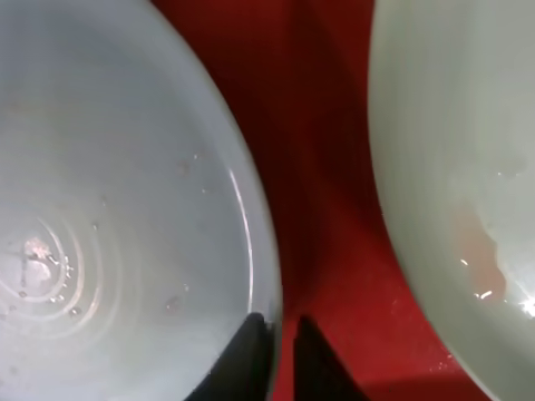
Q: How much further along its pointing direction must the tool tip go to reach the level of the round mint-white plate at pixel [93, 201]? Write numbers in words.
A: Twenty-nine millimetres.
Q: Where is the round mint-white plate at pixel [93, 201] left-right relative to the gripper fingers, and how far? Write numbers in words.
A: Left by fifty-seven millimetres.
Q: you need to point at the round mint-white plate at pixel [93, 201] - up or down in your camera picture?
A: Up.
